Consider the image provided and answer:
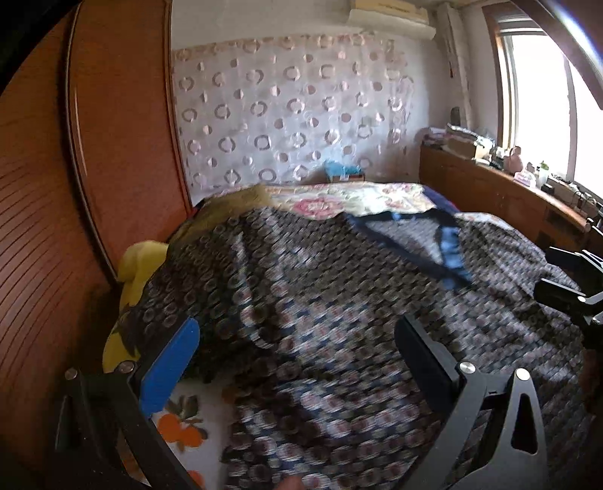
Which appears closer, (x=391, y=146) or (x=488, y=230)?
(x=488, y=230)

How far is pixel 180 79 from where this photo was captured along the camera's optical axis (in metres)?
1.44

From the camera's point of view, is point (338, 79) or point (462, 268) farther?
point (338, 79)

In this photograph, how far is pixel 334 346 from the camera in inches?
7.61

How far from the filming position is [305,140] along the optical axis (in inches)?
73.30

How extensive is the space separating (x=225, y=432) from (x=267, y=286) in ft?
0.43

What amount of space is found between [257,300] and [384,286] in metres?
0.16

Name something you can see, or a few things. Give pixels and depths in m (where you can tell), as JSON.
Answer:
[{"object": "wooden wardrobe", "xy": [75, 189]}, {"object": "yellow cloth", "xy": [140, 264], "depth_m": 0.402}, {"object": "cluttered wooden counter", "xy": [509, 189]}]

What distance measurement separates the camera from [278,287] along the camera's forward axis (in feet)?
0.68

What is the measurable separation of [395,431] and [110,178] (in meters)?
0.86

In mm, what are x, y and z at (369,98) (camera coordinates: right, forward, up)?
(654, 1649, 1373)

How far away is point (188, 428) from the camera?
0.428ft

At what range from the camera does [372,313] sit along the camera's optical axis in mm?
231

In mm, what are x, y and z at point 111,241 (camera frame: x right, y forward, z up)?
(-561, 550, 40)

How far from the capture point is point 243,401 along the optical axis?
0.15 m

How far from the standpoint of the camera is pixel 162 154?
0.88m

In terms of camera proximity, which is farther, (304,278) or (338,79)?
(338,79)

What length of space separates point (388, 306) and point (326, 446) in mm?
160
